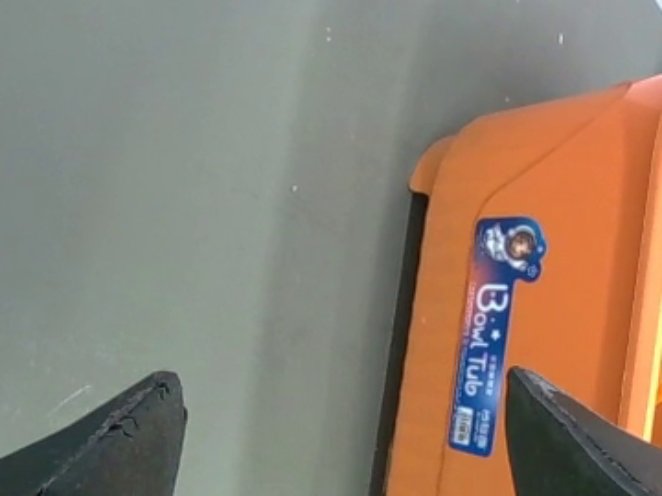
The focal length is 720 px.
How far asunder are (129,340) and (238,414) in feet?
0.232

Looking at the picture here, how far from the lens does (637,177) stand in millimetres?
311

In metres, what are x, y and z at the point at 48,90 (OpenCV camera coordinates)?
(-0.111, -0.062, 0.287)

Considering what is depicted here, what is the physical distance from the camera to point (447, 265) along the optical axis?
0.386 meters

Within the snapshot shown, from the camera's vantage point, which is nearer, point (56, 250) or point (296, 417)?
point (56, 250)

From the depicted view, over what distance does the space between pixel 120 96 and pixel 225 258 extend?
8.7cm

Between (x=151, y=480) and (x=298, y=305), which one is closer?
(x=151, y=480)

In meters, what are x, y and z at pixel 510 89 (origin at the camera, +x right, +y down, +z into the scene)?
(0.125, -0.110, 0.507)

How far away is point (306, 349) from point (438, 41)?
0.212 meters

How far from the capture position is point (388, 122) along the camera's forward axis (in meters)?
0.423

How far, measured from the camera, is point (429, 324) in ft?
1.273

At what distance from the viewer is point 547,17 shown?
539 mm

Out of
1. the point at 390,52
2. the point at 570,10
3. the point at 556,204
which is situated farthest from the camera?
the point at 570,10

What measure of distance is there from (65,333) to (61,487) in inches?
8.58

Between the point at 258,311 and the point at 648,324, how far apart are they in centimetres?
17.9

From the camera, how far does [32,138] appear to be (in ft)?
0.928

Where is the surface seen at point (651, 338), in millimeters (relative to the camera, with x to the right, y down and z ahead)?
(130, 37, 288)

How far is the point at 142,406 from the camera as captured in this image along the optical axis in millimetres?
120

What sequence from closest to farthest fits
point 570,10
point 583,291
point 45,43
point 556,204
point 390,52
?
point 45,43, point 583,291, point 556,204, point 390,52, point 570,10

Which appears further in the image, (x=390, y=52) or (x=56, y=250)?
(x=390, y=52)

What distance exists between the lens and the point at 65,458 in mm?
96

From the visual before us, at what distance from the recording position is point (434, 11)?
1.477 feet

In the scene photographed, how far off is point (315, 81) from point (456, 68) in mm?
123
